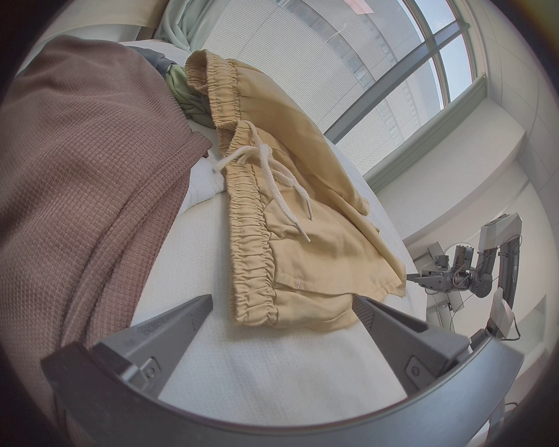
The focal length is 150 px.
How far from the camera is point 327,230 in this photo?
0.533ft

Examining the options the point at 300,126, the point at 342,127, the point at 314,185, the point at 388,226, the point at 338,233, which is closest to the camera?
the point at 300,126

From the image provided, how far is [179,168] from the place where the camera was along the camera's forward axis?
0.079m

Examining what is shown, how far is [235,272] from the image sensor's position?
85 mm

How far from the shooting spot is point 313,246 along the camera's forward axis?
0.141 meters

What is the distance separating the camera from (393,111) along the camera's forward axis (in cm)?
105.7

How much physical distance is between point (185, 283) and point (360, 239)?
25.8 centimetres

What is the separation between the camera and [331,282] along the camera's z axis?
0.129m

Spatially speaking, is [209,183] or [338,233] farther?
[338,233]

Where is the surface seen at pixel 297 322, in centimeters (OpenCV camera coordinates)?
(1.3, 7.0, 9.4)

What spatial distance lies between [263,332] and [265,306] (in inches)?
0.71

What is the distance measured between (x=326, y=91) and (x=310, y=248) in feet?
4.832

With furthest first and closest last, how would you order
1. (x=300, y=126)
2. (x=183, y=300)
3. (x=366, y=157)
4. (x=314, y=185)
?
(x=366, y=157) > (x=314, y=185) > (x=300, y=126) > (x=183, y=300)

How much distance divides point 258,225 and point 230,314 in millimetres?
66

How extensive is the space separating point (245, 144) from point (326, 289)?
5.96 inches

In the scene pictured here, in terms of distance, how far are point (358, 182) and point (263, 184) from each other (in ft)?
2.566

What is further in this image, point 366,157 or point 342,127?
point 366,157

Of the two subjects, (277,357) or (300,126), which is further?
(300,126)

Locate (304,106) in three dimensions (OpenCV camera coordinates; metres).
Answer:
(0.224, -1.003, 1.082)

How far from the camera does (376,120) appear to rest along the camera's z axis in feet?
3.756

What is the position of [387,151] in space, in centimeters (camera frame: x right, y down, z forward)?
(131.4, -87.0, 146.9)

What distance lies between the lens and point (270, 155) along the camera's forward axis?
0.479 ft

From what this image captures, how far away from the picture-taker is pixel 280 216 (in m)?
0.131
